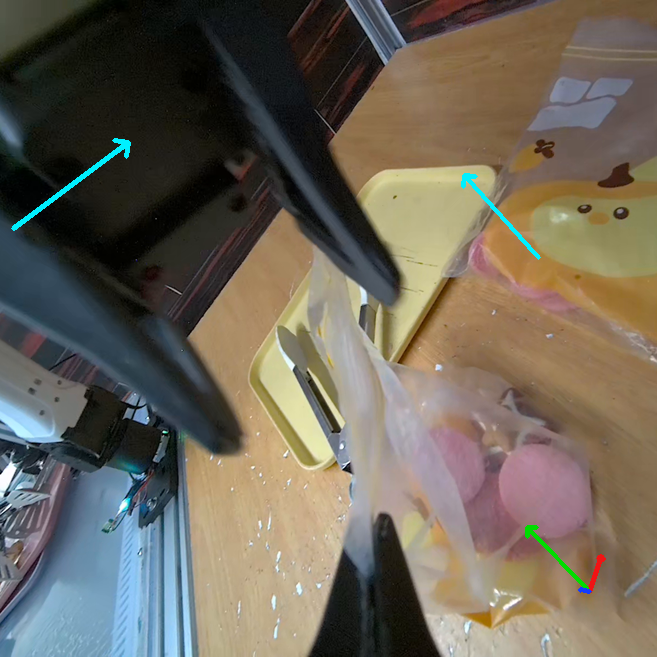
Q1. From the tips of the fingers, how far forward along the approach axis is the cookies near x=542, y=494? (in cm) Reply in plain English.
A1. About 6.2 cm, forward only.

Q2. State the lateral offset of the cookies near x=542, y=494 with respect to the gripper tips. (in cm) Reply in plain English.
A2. Estimate: 8.4 cm to the right.

